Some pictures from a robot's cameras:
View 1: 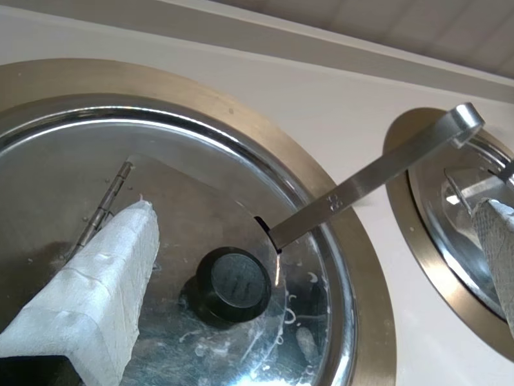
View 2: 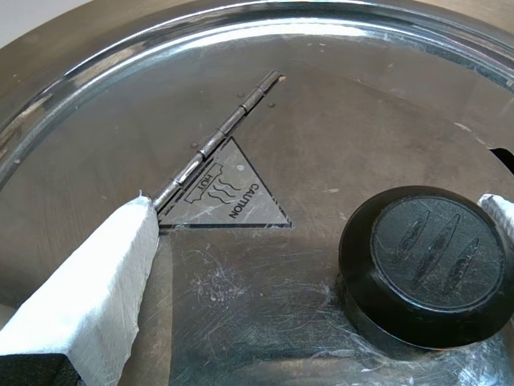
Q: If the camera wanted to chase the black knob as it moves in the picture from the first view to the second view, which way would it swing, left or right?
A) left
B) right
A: B
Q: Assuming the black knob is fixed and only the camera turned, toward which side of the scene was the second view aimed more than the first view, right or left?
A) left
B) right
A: A
